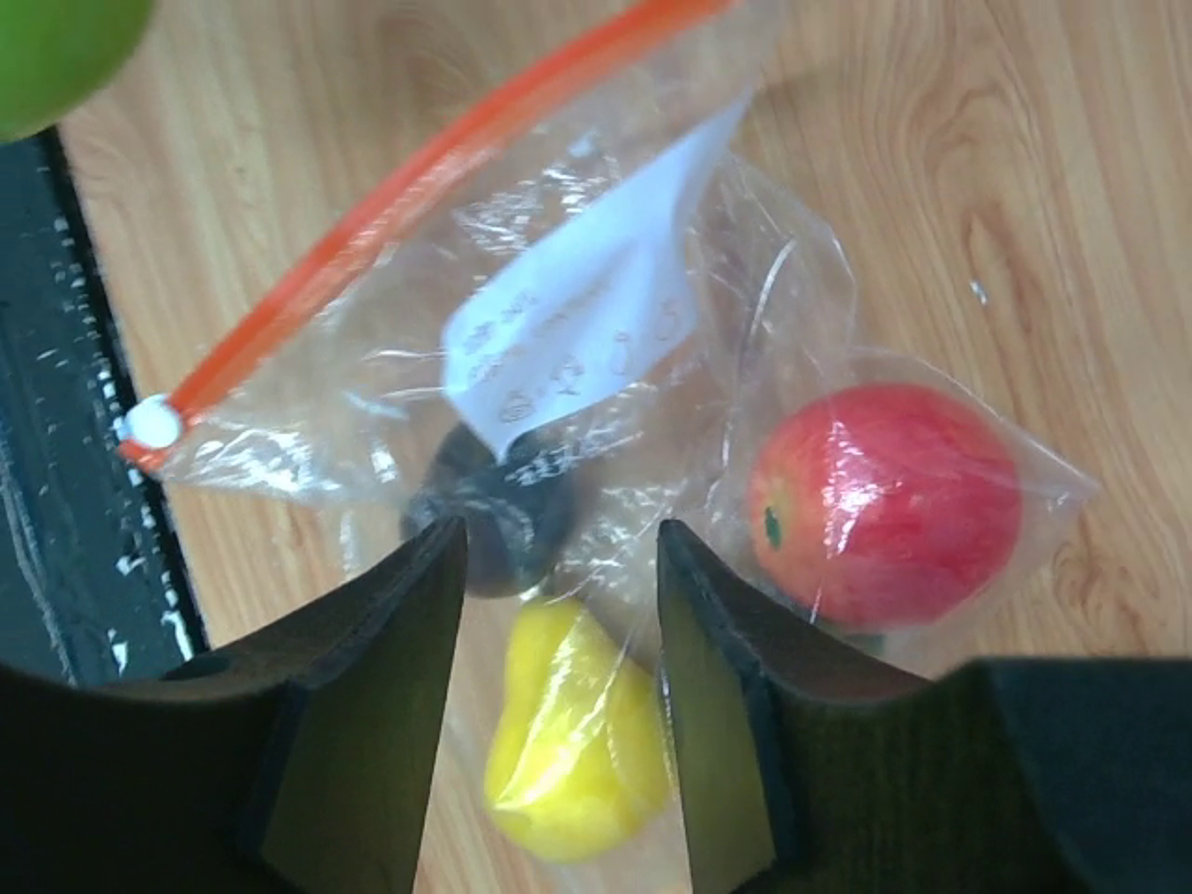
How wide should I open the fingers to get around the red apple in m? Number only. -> 0.080
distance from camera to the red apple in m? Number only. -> 0.204
